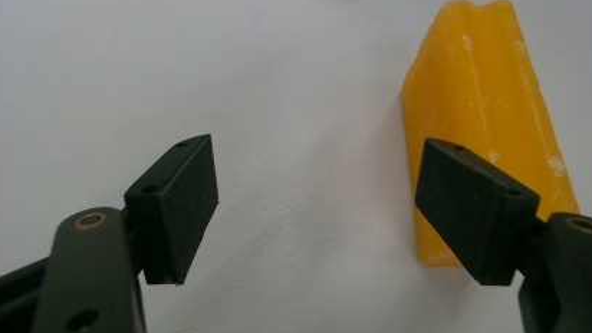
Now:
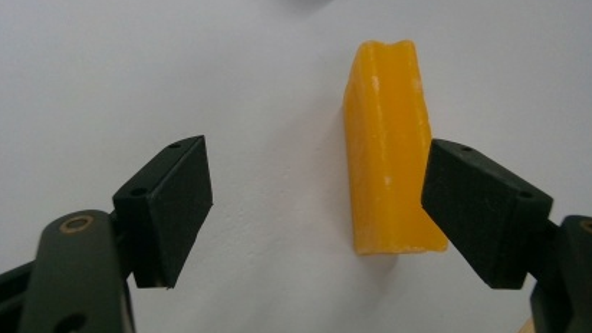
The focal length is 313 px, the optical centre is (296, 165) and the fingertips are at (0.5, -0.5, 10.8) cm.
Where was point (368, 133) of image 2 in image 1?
[459, 102]
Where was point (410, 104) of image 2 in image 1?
[513, 68]
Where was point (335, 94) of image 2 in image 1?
[392, 81]
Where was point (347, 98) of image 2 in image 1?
[412, 78]
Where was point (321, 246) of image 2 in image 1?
[375, 251]
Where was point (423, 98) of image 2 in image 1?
[530, 62]
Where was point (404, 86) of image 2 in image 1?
[504, 48]
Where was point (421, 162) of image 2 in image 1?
[536, 139]
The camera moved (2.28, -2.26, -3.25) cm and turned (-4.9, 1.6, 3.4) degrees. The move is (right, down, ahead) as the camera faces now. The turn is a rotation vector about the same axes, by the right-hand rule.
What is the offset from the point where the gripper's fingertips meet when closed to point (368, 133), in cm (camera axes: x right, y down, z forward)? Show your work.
Match in image 1: (459, 102)
Lens distortion: small
Corrected for the turn = (459, 102) rotated by (4.9, -1.6, -3.4) degrees = (447, 65)
Shift in x = 447 - 368 = 79 px
Pixels from centre = 447 - 296 = 151 px
Depth = (focal length · move right - pixels from centre · move ahead) / shift = (313 · 2.28 - 151 · (-3.25)) / 79 = (713.64 - (-490.75)) / 79 = 1204.39 / 79 = 15.2 cm
Right of the camera = (x - centre x) · depth / focal length = (368 - 296) · 15.2 / 313 = 3.5 cm
Down from the camera = (y - centre y) · depth / focal length = (133 - 165) · 15.2 / 313 = -1.6 cm
Offset = (right, down, depth) - fingertips = (3.5, -1.6, 15.2) - (0.5, -0.5, 10.8) = (3.0, -1.1, 4.4) cm
Would the fingertips close on that exact spot? no
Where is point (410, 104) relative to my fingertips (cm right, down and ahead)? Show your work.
Match in image 1: (513, 68)
Lens distortion: small
Corrected for the turn = (513, 68) rotated by (4.9, -1.6, -3.4) degrees = (500, 27)
Shift in x = 500 - 410 = 90 px
Pixels from centre = 500 - 296 = 204 px
Depth = (focal length · move right - pixels from centre · move ahead) / shift = (313 · 2.28 - 204 · (-3.25)) / 90 = (713.64 - (-663)) / 90 = 1376.64 / 90 = 15.3 cm
Right of the camera = (x - centre x) · depth / focal length = (410 - 296) · 15.3 / 313 = 5.6 cm
Down from the camera = (y - centre y) · depth / focal length = (104 - 165) · 15.3 / 313 = -3.0 cm
Offset = (right, down, depth) - fingertips = (5.6, -3.0, 15.3) - (0.5, -0.5, 10.8) = (5.1, -2.5, 4.5) cm
Would the fingertips close on that exact spot? no
